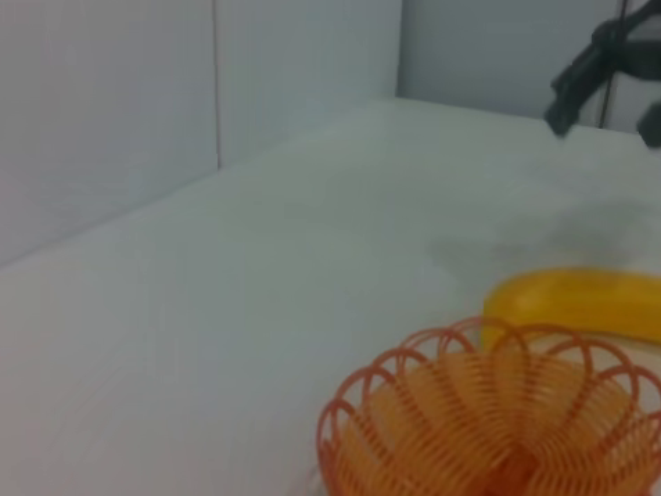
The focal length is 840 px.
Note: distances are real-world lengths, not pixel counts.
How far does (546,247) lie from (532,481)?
299mm

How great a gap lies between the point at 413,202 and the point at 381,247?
97 millimetres

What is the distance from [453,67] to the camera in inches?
40.46

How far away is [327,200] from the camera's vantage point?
73.6cm

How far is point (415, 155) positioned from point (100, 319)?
0.42 metres

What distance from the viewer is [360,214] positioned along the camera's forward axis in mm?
712

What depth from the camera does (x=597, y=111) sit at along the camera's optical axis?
0.97 metres

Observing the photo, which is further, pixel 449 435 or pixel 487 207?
pixel 487 207

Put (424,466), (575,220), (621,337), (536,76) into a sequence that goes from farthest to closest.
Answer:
1. (536,76)
2. (575,220)
3. (621,337)
4. (424,466)

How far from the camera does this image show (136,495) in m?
0.39

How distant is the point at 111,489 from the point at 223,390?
9.3 centimetres

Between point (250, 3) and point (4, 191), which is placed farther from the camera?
point (250, 3)

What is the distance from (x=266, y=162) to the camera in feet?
2.69

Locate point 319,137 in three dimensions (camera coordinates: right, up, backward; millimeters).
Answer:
(-12, 118, -896)

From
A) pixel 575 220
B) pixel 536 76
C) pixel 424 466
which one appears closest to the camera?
pixel 424 466

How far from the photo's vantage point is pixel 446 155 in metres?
0.86

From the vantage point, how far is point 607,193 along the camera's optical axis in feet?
2.53

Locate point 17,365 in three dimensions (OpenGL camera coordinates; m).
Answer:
(-0.181, -0.068, -0.487)

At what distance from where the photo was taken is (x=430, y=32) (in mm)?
1025

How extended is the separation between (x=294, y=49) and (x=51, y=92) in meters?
0.31

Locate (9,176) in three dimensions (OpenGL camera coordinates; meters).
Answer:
(-0.219, 0.049, -0.569)

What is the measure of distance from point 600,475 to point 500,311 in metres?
0.14

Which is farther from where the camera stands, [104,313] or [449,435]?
[104,313]
